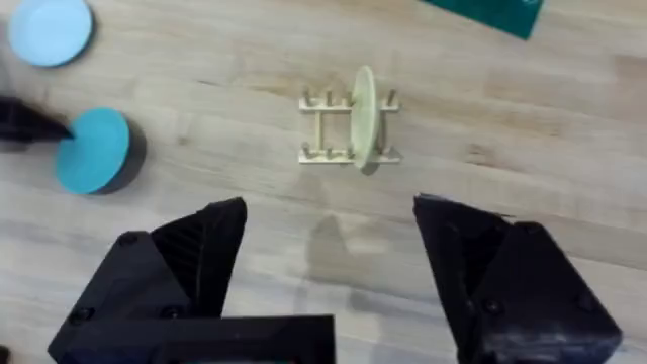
When you look at this photo, can you tell me which of the two, the surface at [51, 21] or the surface at [26, 110], is positioned farther away from the camera that took it? -> The surface at [51, 21]
Looking at this photo, what's the depth of the rack at [326, 128]? -> 0.480 m
Depth of the surface at [382, 137] from the viewer? -> 0.476 m
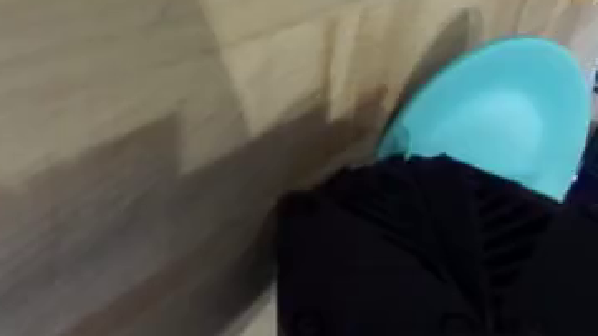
When you look at this photo, can you tell me which of the two, the surface at [595, 108] or the surface at [98, 305], is positioned farther away from the camera that took it? -> The surface at [595, 108]
Looking at this photo, what's the depth of the surface at [267, 75]? -> 0.122 m
Depth of the surface at [313, 161] from the viewer? -> 0.165 m
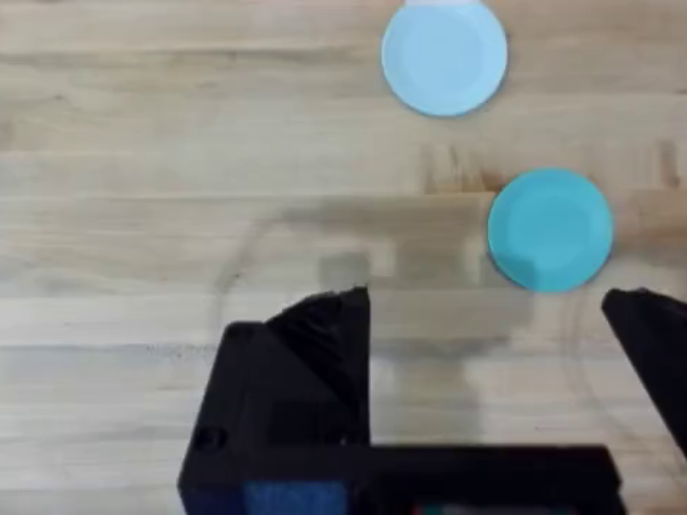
Looking at this photo, what's the depth of the teal plate at [548, 231]? -> 0.474 m
Depth of the light blue plate at [444, 56] from the viewer? -> 0.478 m
